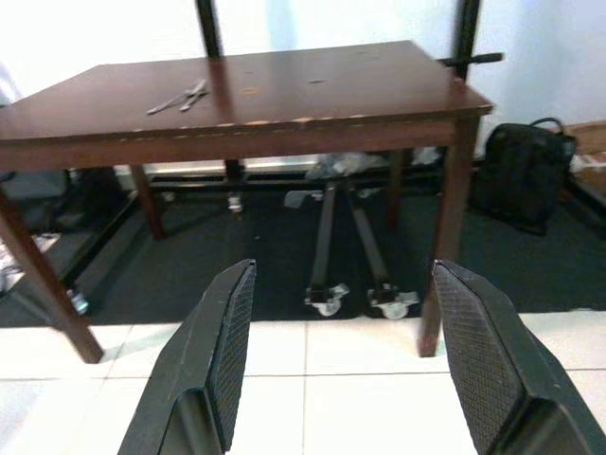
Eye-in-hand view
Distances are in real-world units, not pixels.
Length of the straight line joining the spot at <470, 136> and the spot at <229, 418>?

about 641 mm

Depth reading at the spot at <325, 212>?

about 1284 mm

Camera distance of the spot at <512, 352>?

about 73 mm

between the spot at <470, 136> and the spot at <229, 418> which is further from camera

the spot at <470, 136>

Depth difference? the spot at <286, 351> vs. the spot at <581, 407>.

about 918 mm

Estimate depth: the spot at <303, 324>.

about 1054 mm

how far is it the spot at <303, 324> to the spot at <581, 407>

about 1020 mm

